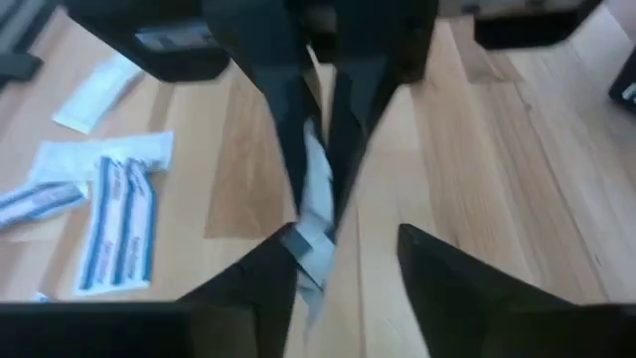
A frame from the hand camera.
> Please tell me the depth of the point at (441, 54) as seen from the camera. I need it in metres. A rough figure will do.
0.24 metres.
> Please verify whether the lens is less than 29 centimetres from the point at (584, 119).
Yes.
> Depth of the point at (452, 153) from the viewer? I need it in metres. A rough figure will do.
0.20 metres.
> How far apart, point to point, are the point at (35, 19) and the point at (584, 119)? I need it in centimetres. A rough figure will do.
45 centimetres.
